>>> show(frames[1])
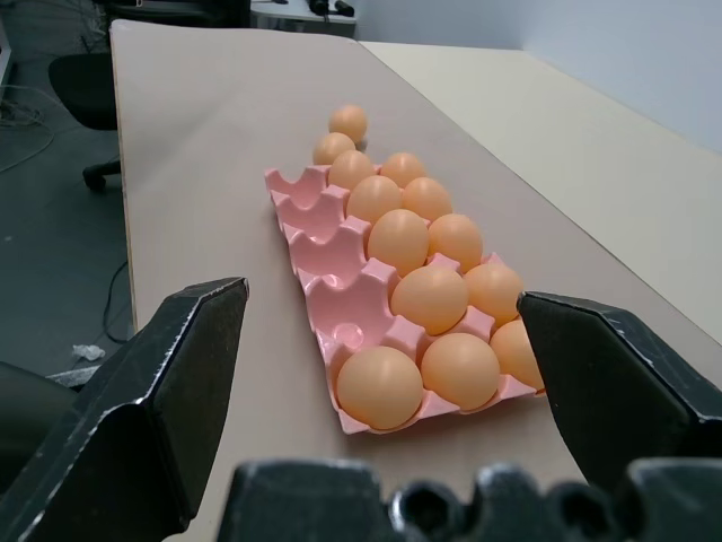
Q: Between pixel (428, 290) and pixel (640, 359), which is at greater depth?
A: Pixel (428, 290)
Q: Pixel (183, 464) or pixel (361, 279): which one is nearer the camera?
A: Pixel (183, 464)
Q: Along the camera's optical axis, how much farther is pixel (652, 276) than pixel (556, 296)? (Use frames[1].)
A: 273mm
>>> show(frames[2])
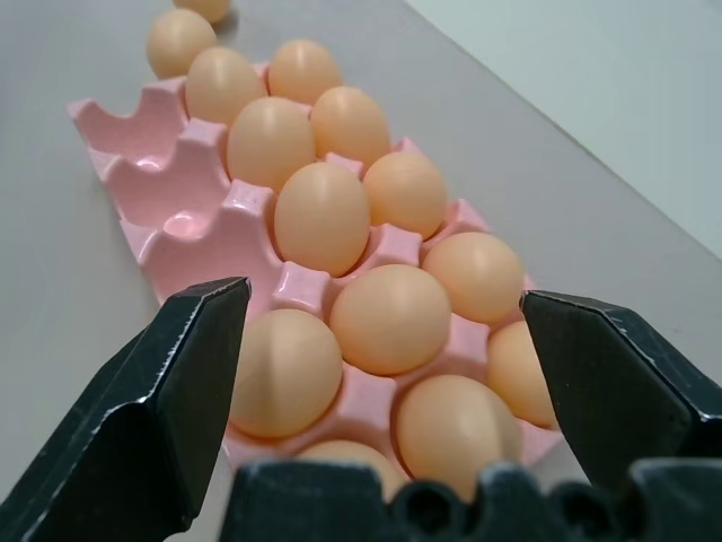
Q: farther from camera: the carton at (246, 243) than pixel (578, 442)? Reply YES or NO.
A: YES
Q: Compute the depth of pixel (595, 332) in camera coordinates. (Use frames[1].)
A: 74mm
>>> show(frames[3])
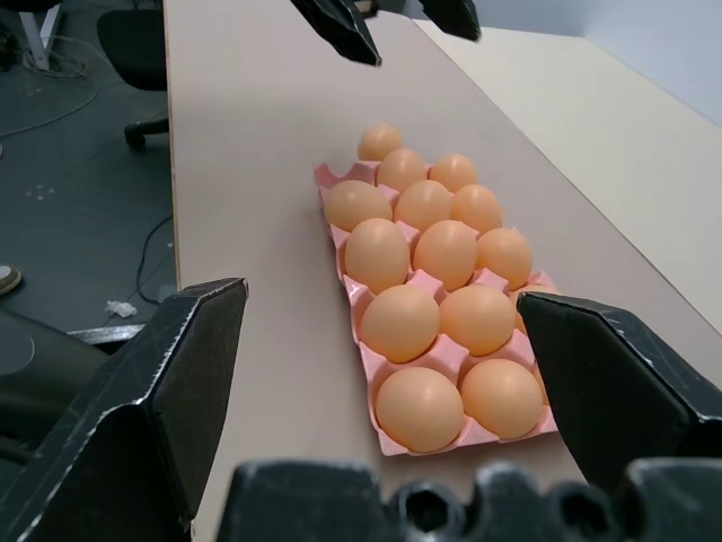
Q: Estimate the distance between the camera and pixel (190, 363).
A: 66mm
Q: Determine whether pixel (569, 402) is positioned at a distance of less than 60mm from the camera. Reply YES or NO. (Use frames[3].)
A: NO
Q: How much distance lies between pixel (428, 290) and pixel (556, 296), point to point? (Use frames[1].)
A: 151mm
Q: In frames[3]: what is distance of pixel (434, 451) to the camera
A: 199mm
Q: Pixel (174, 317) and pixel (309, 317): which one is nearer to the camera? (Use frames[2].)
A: Pixel (174, 317)
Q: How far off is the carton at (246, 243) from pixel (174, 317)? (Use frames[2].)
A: 109mm
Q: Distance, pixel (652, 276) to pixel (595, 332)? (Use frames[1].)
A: 354mm
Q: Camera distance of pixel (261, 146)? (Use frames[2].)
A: 185mm
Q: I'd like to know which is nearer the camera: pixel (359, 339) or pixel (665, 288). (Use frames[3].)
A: Pixel (359, 339)
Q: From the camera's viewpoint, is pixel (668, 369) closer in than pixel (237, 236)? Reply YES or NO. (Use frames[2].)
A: YES
